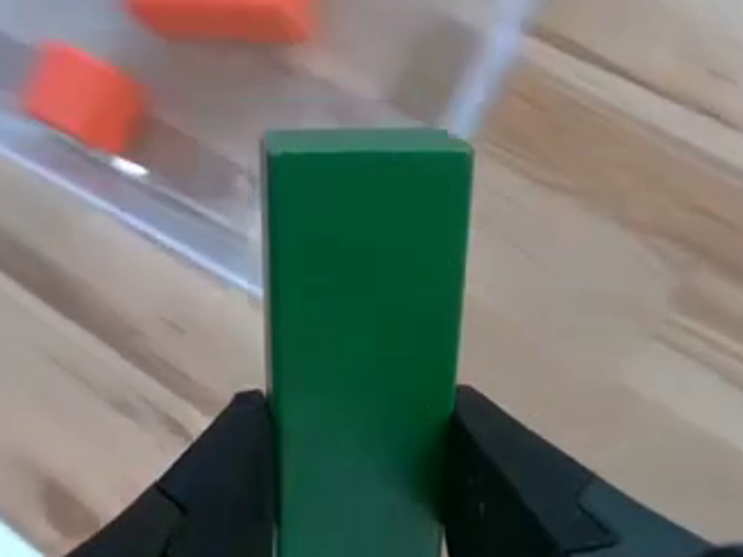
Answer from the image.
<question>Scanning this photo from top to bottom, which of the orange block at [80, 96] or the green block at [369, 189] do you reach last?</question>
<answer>The green block</answer>
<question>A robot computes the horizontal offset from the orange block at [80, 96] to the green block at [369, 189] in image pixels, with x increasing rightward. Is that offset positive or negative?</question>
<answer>Positive</answer>
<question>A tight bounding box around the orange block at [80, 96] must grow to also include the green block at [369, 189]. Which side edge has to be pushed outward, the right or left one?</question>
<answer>Right</answer>
